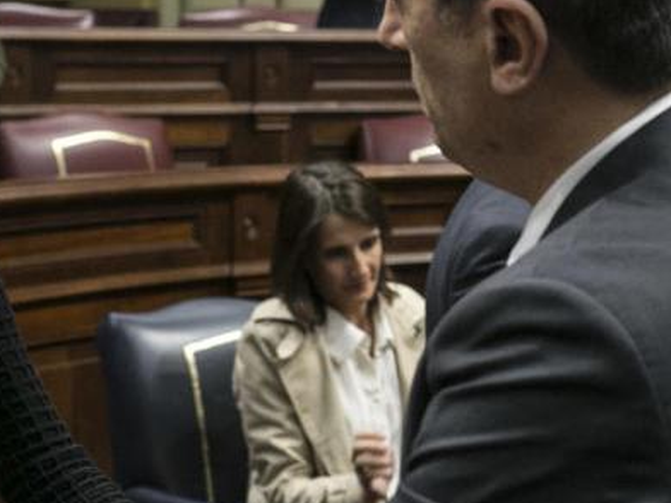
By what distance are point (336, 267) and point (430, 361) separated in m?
2.41

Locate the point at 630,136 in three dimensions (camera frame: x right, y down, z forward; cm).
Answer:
(16, -6, 113)

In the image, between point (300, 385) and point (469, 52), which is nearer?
point (469, 52)

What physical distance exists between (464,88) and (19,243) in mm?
3130

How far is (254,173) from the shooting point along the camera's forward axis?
4.67 meters

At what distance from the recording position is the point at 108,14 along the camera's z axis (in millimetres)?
9102

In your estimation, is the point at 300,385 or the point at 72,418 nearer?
the point at 300,385

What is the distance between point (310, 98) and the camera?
21.1 feet

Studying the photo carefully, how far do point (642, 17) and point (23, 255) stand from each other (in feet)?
10.4

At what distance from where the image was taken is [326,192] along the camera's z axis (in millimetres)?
3509

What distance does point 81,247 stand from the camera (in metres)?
4.34

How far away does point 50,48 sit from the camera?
615 centimetres

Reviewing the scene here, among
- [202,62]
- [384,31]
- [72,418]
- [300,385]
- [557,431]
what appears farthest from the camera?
[202,62]

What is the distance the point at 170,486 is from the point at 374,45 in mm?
3137

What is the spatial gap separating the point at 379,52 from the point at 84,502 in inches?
180

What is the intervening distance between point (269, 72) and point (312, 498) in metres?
3.26

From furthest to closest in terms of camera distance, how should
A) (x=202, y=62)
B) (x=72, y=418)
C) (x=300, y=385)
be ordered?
(x=202, y=62) > (x=72, y=418) > (x=300, y=385)

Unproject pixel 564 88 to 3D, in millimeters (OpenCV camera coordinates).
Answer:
(123, -88, 1125)

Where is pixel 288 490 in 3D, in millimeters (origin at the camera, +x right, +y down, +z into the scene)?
(-75, 380, 3317)

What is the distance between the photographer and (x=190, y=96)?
6393mm

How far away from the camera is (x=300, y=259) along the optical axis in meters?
3.51

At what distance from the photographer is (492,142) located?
115 centimetres
